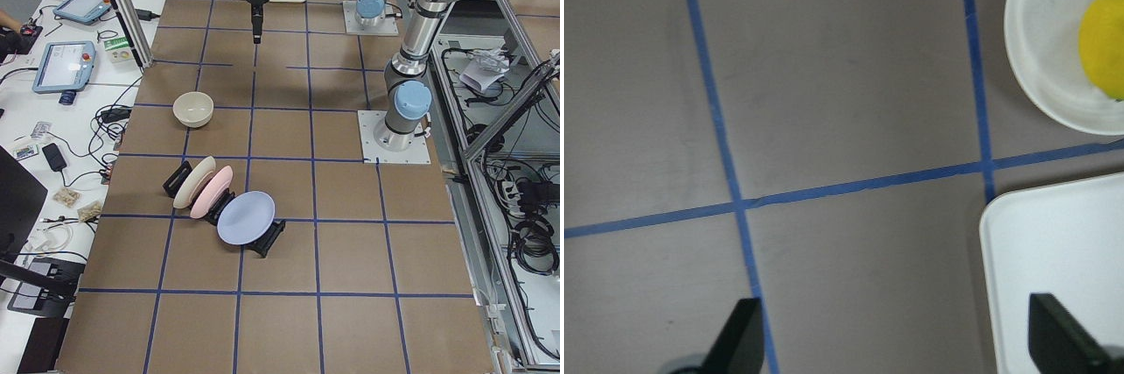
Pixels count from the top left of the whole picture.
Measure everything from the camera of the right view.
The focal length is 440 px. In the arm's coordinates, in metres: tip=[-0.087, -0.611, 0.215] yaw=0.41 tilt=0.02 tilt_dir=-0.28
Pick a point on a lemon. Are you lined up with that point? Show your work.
Lemon: pixel (1122, 40)
Spot straight below the gripper: (871, 184)
Gap right in the picture ≈ 0.191 m
Gap up in the picture ≈ 0.115 m
Picture right, in the arm's axes = (cos(yaw), sin(yaw)) = (cos(0.41), sin(0.41)) = (0.917, 0.399)
Picture up, in the arm's axes = (-sin(yaw), cos(yaw)) = (-0.399, 0.917)
Move = gap right × picture right + gap up × picture up = 0.191 × (0.917, 0.399) + 0.115 × (-0.399, 0.917) = (0.129, 0.182) m
Target = tip + move = (-0.087, -0.611) + (0.129, 0.182) = (0.042, -0.429) m
Distance to move = √(0.129² + 0.182²) = 0.223 m
Lined up (within 0.02 m)? 0.223 ≥ 0.02, so no
